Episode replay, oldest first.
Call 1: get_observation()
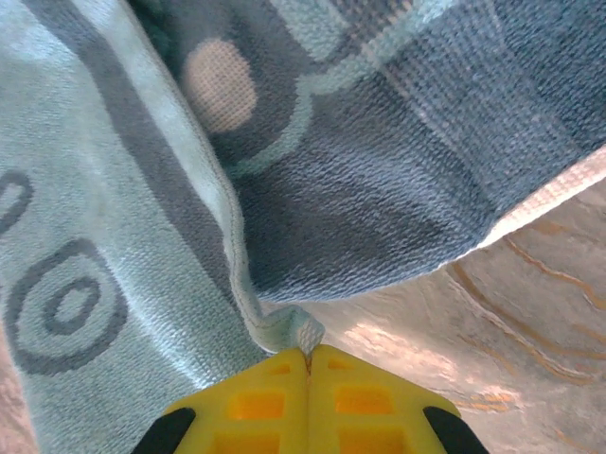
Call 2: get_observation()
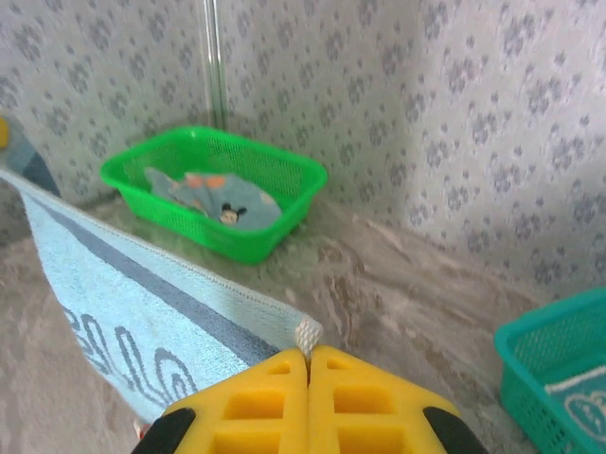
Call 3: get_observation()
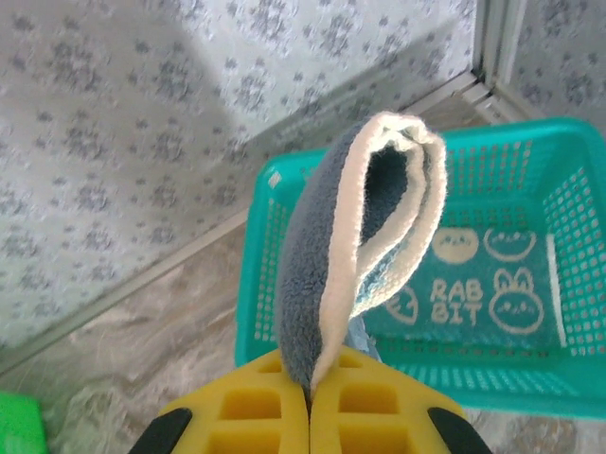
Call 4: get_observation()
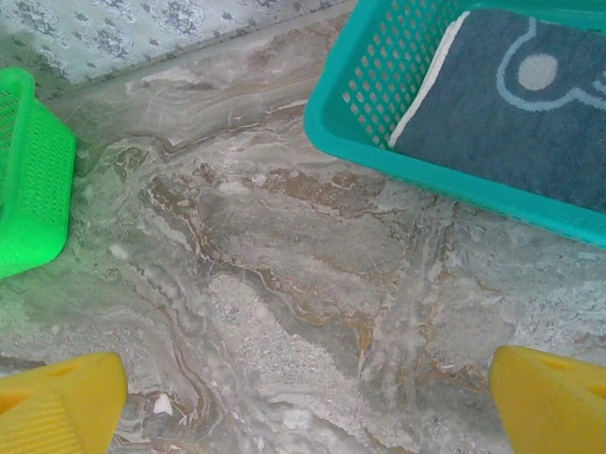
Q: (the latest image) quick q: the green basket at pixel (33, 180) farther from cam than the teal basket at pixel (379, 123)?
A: yes
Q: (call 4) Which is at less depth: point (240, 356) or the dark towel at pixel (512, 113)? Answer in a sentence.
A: The dark towel at pixel (512, 113) is in front.
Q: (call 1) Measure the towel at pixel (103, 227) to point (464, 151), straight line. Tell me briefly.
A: 98 millimeters
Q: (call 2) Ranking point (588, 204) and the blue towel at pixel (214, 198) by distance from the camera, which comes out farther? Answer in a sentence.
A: The blue towel at pixel (214, 198) is further away.
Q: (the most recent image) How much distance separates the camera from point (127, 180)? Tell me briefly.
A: Roughly 454 millimeters from the viewpoint.
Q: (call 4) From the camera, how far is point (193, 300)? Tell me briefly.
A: Around 365 millimeters.
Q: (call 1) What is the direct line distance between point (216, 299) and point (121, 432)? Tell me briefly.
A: Best guess: 52 millimeters.
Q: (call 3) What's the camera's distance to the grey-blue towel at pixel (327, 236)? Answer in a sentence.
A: I'd say 73 millimeters.
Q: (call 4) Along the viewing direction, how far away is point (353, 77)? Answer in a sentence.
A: The camera is 267 millimeters from point (353, 77).
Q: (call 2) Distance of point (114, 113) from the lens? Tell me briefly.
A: Approximately 734 millimeters.
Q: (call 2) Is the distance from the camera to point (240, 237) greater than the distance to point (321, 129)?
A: no
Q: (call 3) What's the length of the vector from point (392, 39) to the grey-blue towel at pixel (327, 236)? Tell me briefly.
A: Straight line: 449 millimeters.
